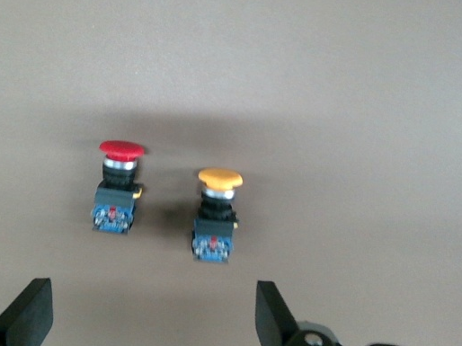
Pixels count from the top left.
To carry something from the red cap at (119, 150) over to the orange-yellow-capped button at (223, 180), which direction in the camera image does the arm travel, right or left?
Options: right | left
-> right
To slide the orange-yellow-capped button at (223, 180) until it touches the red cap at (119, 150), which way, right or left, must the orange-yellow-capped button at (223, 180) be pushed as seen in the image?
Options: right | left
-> left
